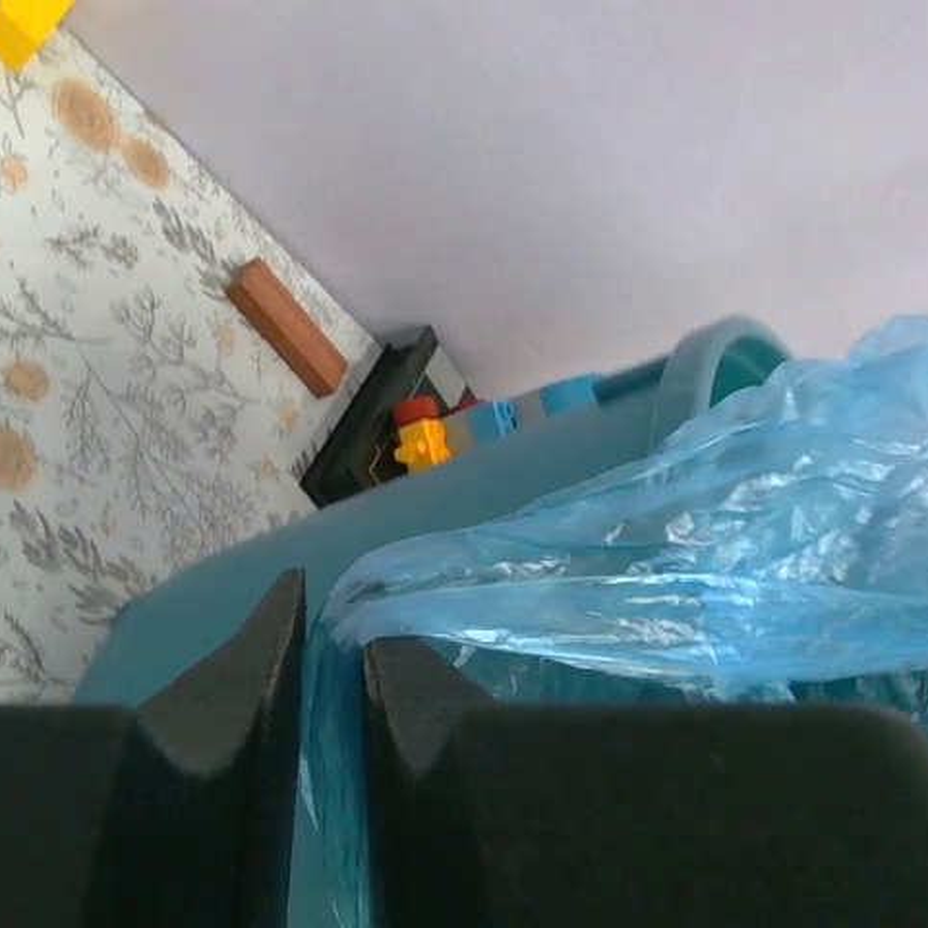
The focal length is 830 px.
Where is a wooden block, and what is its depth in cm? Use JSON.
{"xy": [256, 290], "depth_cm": 48.1}
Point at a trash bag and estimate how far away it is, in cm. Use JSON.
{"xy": [722, 594], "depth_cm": 13.5}
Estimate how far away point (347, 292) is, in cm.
56.2
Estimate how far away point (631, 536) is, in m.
0.140
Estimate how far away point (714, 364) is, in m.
0.207
